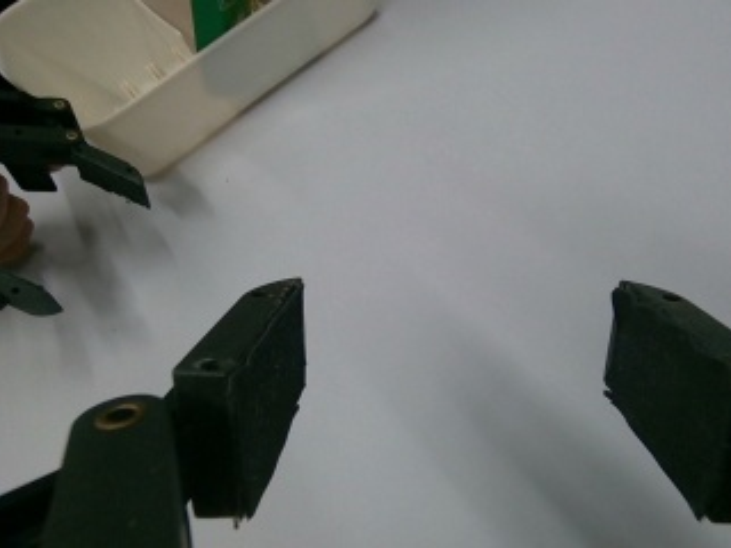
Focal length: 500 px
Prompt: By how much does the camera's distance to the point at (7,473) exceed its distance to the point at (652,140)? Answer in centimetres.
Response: ~4.9 centimetres

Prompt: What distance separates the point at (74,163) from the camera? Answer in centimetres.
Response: ~28.1 centimetres

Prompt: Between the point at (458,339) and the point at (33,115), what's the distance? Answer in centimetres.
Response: ~26.0 centimetres

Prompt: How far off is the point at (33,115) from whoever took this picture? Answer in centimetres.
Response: ~28.3 centimetres

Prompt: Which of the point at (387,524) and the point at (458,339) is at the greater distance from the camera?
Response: the point at (458,339)

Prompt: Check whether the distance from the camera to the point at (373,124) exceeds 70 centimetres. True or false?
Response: false

